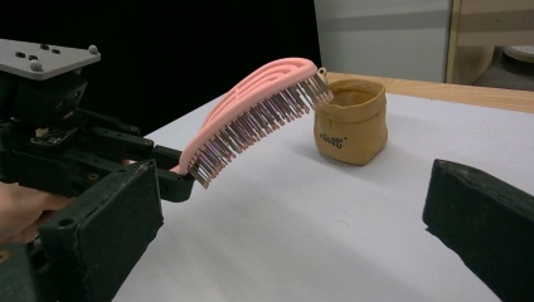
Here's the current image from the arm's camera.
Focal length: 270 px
Prompt: To put the tan holder at pixel (349, 122) dead centre, is aiming the camera a bit more to the left the correct fix?
Response: no

Prompt: Compared with the spot now at the image centre, does the tan holder at pixel (349, 122) slip out of the picture later or earlier when the camera turns right?
Response: later

